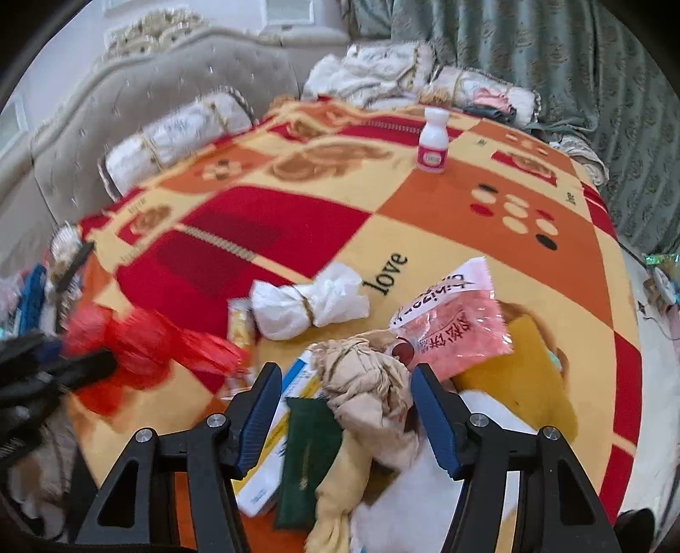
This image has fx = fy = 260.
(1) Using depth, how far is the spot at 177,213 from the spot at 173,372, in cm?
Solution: 38 cm
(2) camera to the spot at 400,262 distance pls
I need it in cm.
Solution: 25 cm
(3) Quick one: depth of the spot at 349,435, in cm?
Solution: 13 cm
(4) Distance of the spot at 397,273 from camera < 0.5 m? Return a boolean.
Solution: true
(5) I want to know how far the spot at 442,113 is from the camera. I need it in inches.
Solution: 12 in
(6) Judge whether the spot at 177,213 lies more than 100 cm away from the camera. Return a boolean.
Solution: false
